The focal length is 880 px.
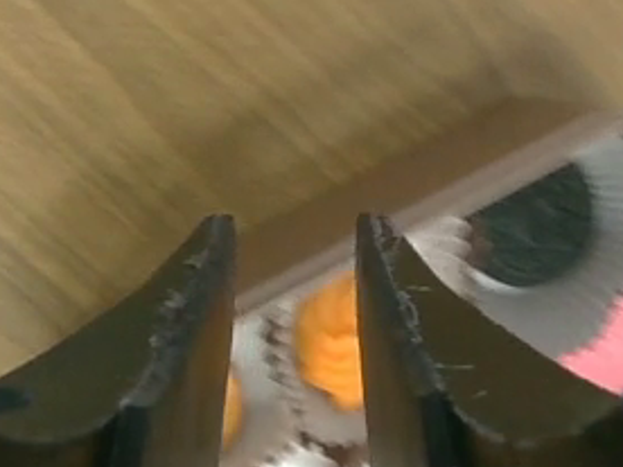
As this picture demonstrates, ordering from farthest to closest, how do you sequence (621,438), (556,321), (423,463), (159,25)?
1. (556,321)
2. (159,25)
3. (423,463)
4. (621,438)

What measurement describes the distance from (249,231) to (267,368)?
0.136 ft

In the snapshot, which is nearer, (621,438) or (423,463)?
(621,438)

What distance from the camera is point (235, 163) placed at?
10.45 inches

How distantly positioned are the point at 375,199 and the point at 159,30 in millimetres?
79

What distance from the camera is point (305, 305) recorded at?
0.861ft

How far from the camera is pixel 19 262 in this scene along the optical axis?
0.26 meters

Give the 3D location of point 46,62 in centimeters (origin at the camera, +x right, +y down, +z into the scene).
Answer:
(-7.5, -4.9, 24.5)

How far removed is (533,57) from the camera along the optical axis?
0.929 ft

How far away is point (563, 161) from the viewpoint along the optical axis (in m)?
0.23

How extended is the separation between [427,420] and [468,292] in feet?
0.66

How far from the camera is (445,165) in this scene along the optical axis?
0.810 ft

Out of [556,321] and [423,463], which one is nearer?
[423,463]

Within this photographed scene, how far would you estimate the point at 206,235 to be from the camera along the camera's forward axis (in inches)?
5.38

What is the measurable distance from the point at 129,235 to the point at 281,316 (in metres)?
0.05

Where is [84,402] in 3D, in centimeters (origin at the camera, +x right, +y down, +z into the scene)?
(-1.9, 1.4, 7.7)

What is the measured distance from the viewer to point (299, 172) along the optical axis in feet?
0.89

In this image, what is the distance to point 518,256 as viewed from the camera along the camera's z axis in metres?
0.27

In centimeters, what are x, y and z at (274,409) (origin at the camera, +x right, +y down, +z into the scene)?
(-1.1, 5.0, 26.1)

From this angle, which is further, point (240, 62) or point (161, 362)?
point (240, 62)

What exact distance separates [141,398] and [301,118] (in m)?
0.20

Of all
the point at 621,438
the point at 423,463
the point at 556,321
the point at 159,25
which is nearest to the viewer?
the point at 621,438
